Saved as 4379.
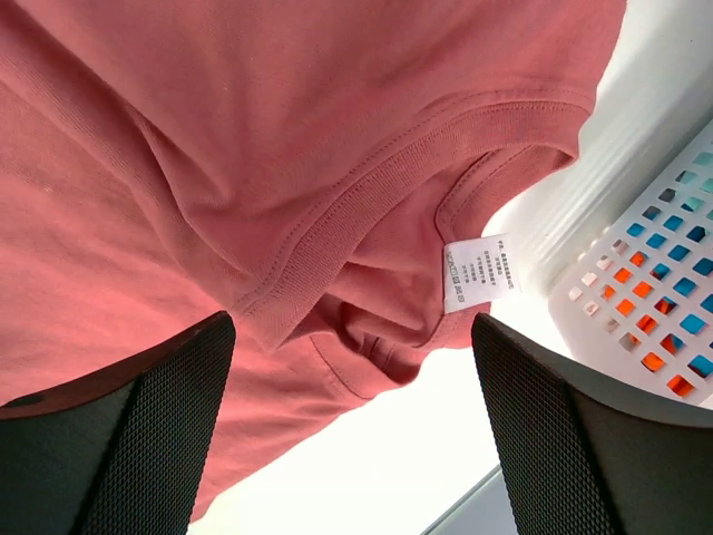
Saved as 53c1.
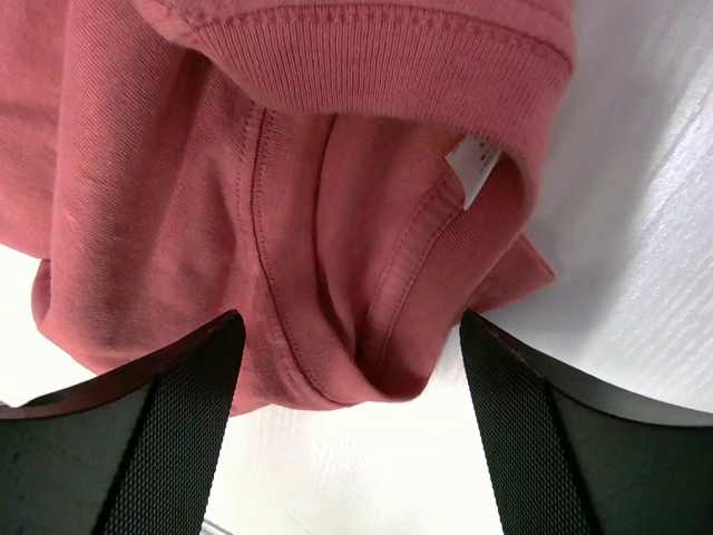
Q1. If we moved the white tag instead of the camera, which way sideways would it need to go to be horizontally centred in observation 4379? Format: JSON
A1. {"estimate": "left"}

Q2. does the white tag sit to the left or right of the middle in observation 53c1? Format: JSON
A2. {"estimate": "right"}

